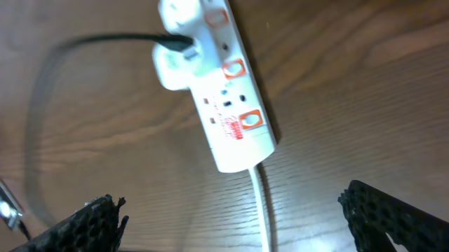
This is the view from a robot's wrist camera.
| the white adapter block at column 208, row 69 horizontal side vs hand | Left |
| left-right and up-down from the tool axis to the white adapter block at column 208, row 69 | 0.6 inches to the left, 1.2 inches up |
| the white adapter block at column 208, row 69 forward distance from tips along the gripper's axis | 5.4 inches |
